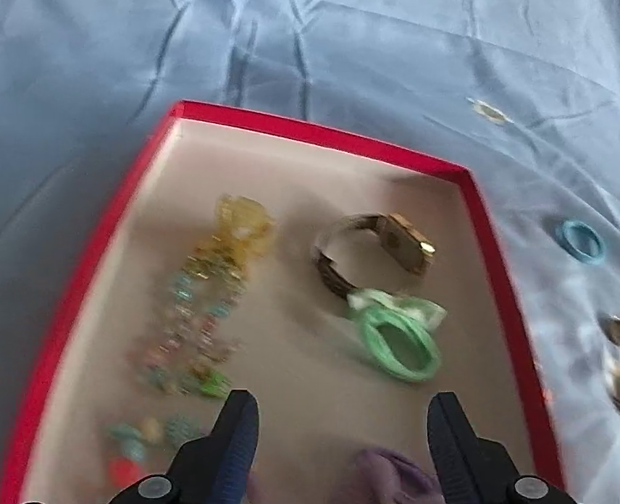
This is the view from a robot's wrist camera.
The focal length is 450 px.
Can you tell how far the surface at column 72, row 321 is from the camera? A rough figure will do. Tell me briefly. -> 6 in, roughly.
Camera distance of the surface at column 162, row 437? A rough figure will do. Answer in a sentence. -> It's 6 in away.
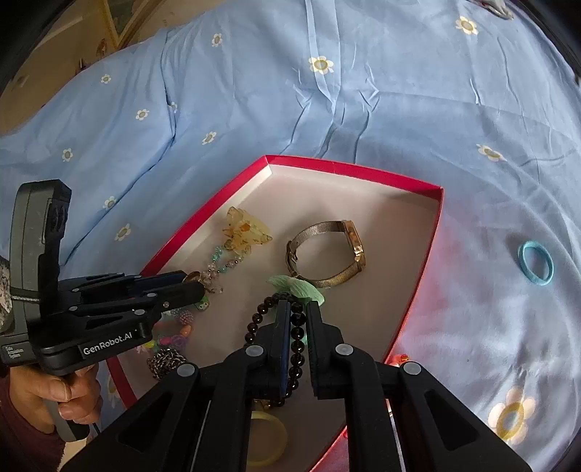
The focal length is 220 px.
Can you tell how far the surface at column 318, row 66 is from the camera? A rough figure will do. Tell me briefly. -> 12 in, roughly.
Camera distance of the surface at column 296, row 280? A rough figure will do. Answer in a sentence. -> It's 6 in away.
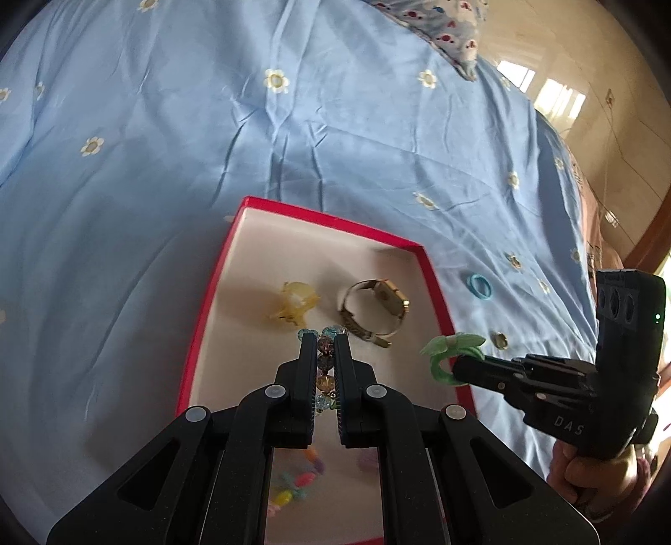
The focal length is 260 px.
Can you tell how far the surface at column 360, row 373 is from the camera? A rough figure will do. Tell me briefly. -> 4 in, roughly.
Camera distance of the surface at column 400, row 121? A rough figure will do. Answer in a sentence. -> It's 17 in away.
